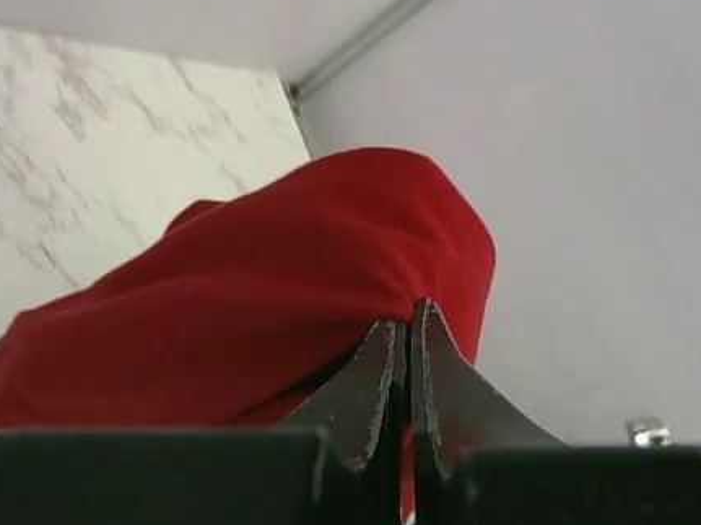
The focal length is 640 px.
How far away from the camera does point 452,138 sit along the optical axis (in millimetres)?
927

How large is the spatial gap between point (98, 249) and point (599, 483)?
28.34 inches

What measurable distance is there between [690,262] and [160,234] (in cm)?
63.5

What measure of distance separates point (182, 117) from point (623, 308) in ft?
2.062

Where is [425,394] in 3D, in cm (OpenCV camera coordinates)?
(1.1, 1.9, 9.2)

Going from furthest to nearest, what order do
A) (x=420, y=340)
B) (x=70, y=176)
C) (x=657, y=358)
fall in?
(x=657, y=358), (x=70, y=176), (x=420, y=340)

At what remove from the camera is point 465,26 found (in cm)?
89.3

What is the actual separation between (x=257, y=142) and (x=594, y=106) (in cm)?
47.4

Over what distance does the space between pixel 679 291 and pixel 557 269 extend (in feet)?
0.525

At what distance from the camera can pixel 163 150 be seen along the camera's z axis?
0.811 m

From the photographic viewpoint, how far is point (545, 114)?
32.87 inches

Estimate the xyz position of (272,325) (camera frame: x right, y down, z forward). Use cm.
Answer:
(-1.9, 1.5, 15.9)

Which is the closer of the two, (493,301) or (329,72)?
(493,301)

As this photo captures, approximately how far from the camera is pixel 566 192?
2.721ft

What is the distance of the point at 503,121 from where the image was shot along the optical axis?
0.875 metres

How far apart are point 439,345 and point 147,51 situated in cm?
84.6

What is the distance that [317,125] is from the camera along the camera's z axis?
1.084 metres

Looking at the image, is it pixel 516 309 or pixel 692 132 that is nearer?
pixel 692 132

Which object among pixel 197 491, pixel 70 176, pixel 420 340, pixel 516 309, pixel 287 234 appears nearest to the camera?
pixel 197 491

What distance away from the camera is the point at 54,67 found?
0.746 meters

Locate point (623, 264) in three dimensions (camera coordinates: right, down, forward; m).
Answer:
(0.353, 0.002, 0.793)

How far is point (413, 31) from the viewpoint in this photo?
947mm

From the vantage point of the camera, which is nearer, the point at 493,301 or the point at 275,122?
the point at 493,301
